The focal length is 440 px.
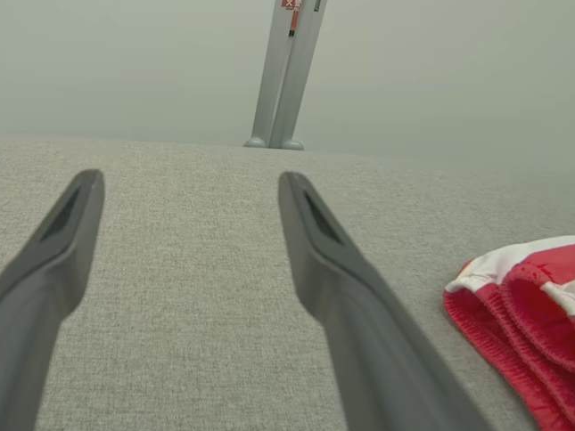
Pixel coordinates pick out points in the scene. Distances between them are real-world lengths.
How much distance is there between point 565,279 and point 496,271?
3.2cm

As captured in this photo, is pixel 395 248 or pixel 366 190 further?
pixel 366 190

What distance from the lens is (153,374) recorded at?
0.22m

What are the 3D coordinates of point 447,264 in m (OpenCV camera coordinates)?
(0.110, 0.034, 0.350)

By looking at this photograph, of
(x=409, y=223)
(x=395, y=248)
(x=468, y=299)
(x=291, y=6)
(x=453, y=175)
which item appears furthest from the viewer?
(x=291, y=6)

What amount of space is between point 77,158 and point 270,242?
0.20 metres

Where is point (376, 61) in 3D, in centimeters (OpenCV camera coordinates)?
(14.7, -25.7, 75.4)

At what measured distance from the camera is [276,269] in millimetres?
302

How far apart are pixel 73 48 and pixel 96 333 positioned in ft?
1.80

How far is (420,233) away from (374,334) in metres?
0.32

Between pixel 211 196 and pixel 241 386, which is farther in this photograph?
pixel 211 196

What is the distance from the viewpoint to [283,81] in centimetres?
73.6

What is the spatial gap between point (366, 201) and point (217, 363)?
8.61 inches

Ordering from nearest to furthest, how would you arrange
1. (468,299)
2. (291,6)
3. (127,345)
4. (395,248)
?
1. (127,345)
2. (468,299)
3. (395,248)
4. (291,6)

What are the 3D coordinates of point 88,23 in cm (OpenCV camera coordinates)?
(-29.6, -29.4, 59.0)

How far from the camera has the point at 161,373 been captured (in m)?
0.22

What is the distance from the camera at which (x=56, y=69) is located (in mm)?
616

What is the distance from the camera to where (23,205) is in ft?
0.97

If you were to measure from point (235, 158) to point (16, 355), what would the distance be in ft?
1.25

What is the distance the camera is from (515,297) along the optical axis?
27.4 centimetres

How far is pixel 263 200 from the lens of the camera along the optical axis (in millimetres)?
367

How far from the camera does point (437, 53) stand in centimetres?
77.2
